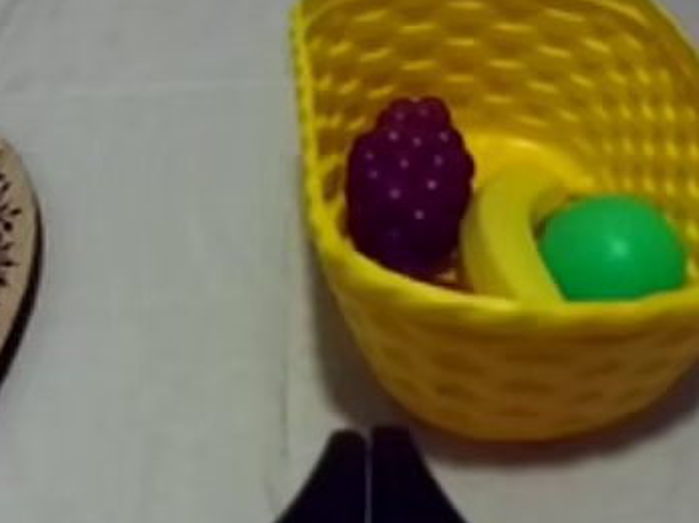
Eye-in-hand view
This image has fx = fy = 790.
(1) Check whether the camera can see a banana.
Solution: Yes.
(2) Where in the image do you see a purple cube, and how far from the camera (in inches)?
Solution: I can't tell, because I don't see any purple cube.
